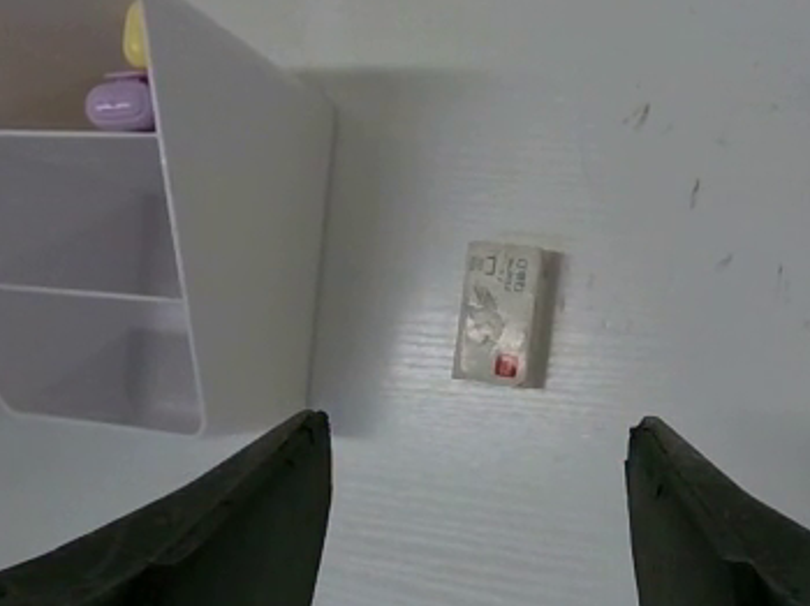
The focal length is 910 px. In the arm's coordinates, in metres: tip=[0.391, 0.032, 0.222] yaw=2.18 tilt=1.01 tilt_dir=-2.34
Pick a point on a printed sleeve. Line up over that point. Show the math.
Printed sleeve: at (507, 315)
Going straight down, the gripper lands at: (654, 425)
Offset right in the image ≈ -0.053 m
Offset up in the image ≈ 0.041 m
Image right, in the arm's axes = (cos(yaw), sin(yaw)) = (cos(2.18), sin(2.18)) = (-0.572, 0.820)
Image up, in the arm's axes = (-sin(yaw), cos(yaw)) = (-0.820, -0.572)
Move = offset right × image right + offset up × image up = -0.053 × (-0.572, 0.820) + 0.041 × (-0.820, -0.572) = (-0.003, -0.067) m
Goal = tip + move = (0.391, 0.032) + (-0.003, -0.067) = (0.388, -0.035) m
Distance to move = √((-0.003)² + (-0.067)²) = 0.067 m
Already lined up (within 0.02 m)? 0.067 ≥ 0.02, so no
